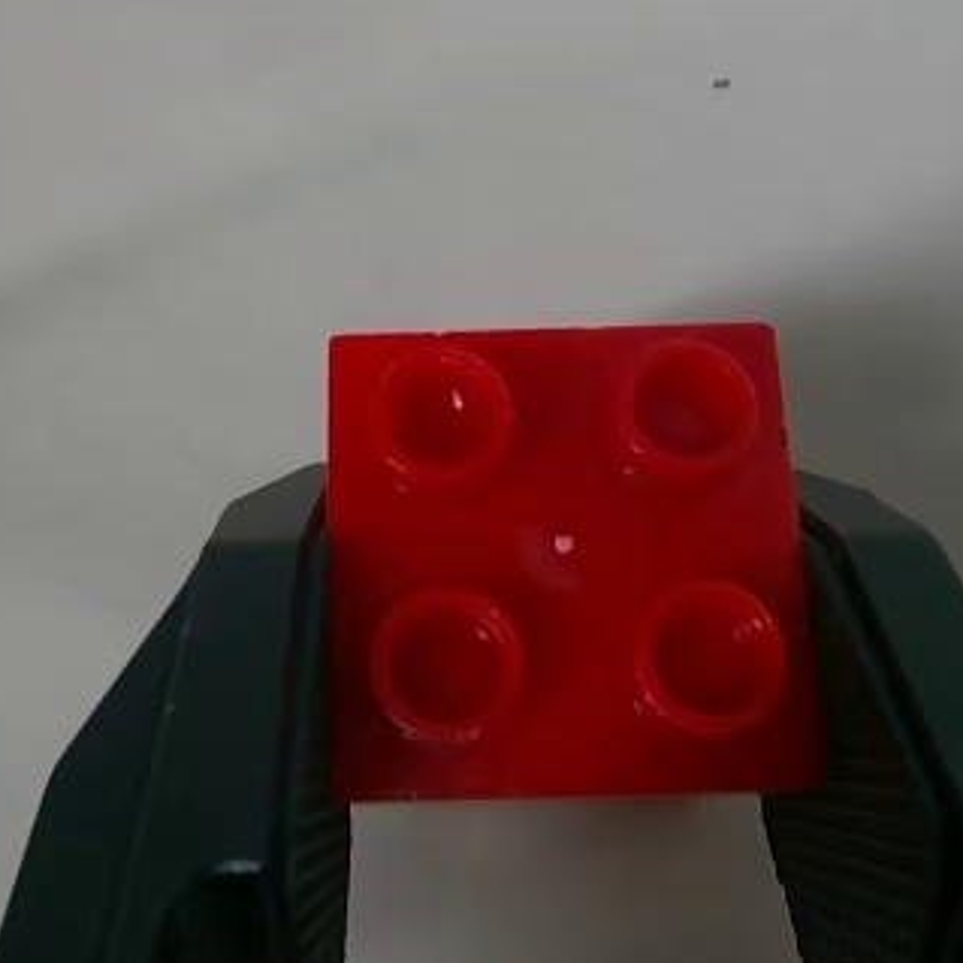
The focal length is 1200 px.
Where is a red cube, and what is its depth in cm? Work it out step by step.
Position in the image: (572, 611)
Edge pixels: (334, 569), (802, 555)
Span in the image = √((802 - 334)² + (569 - 555)²) = 468 px
Physical span ≈ 3.0 cm
Depth = focal length · physical span / span in the image = 1200 · 3.0 / 468 = 7.7 cm
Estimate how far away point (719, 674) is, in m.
0.072
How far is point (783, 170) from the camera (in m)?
0.120
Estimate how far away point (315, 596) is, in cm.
7.3
